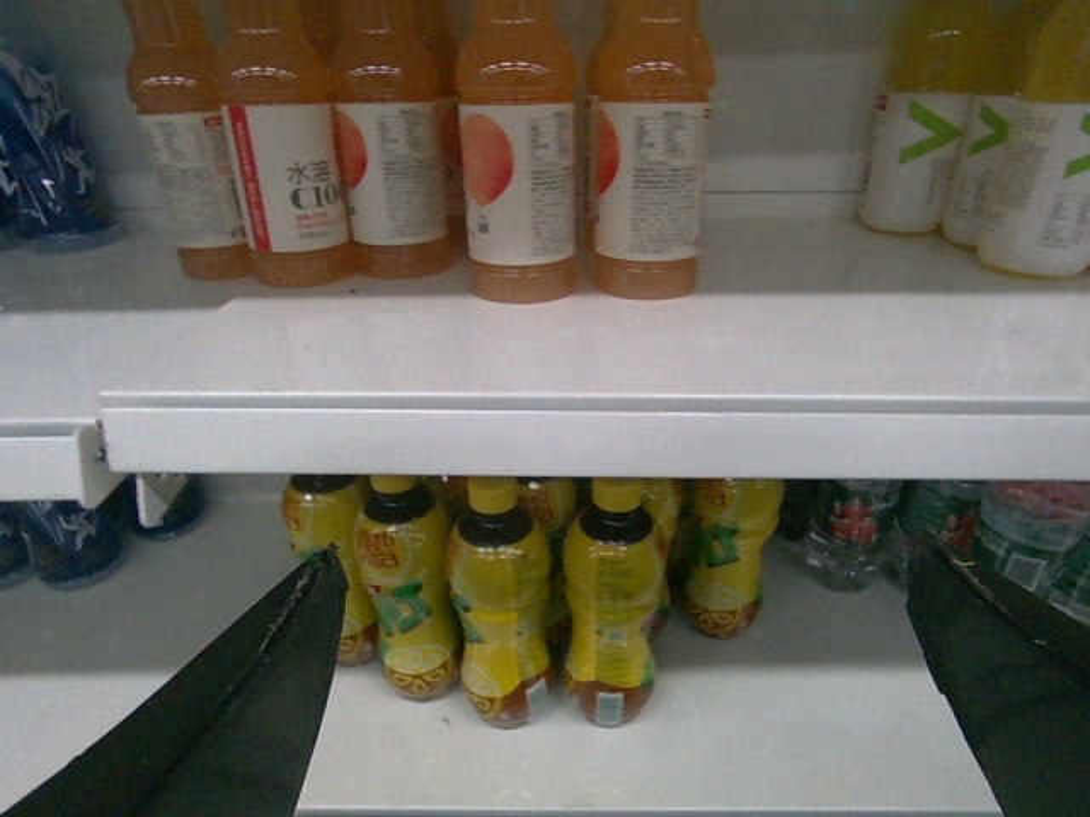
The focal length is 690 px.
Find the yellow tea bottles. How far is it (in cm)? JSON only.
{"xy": [496, 596], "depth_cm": 42.1}
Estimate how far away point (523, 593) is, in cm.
42.4
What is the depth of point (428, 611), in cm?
46.7
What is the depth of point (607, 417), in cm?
28.8
